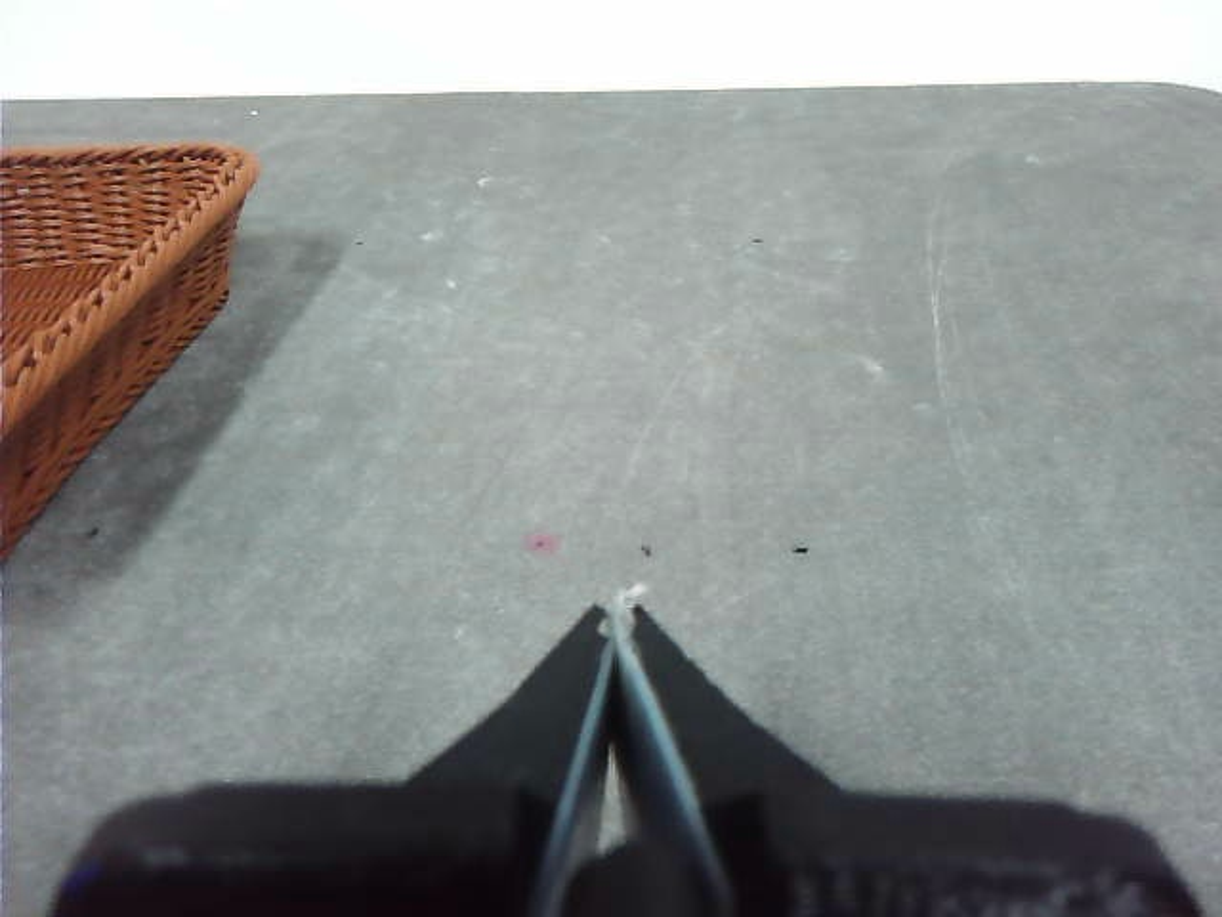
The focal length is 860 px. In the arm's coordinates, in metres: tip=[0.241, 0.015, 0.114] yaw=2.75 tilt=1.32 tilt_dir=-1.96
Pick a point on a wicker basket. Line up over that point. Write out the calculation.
Wicker basket: at (117, 234)
Going straight down, the gripper lands: below the picture
Offset right in the picture ≈ -0.260 m
Offset up in the picture ≈ 0.330 m
Picture right, in the arm's axes = (cos(yaw), sin(yaw)) = (cos(2.75), sin(2.75)) = (-0.924, 0.382)
Picture up, in the arm's axes = (-sin(yaw), cos(yaw)) = (-0.382, -0.924)
Move = offset right × picture right + offset up × picture up = -0.260 × (-0.924, 0.382) + 0.330 × (-0.382, -0.924) = (0.114, -0.404) m
Goal = tip + move = (0.241, 0.015) + (0.114, -0.404) = (0.355, -0.389) m
Distance to move = √(0.114² + (-0.404)²) = 0.420 m
Lined up already (within 0.02 m)? 0.420 ≥ 0.02, so no
